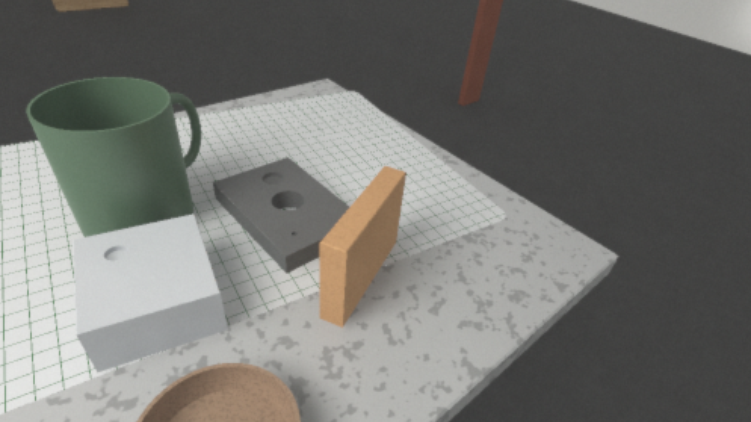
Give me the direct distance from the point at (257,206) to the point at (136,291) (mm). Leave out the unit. 143
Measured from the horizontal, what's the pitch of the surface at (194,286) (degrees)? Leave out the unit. 0
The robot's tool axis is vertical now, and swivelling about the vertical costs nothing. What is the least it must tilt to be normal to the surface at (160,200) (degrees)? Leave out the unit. 89
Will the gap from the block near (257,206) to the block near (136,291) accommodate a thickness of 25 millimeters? Yes.
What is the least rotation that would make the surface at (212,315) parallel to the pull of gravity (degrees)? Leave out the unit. 0
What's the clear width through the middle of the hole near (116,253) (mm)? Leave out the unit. 16
